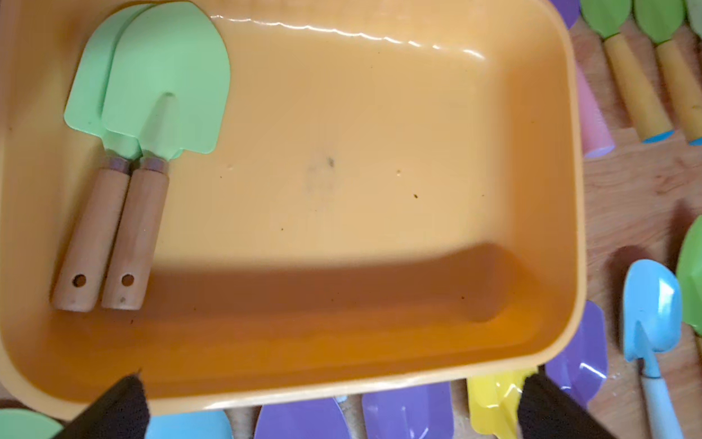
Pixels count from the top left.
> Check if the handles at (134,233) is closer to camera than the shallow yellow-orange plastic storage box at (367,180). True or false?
true
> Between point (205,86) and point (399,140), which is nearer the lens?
point (205,86)
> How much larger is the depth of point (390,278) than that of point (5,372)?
0.137 metres
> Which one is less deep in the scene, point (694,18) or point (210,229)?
point (210,229)
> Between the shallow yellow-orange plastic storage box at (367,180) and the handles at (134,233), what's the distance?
0.168 metres
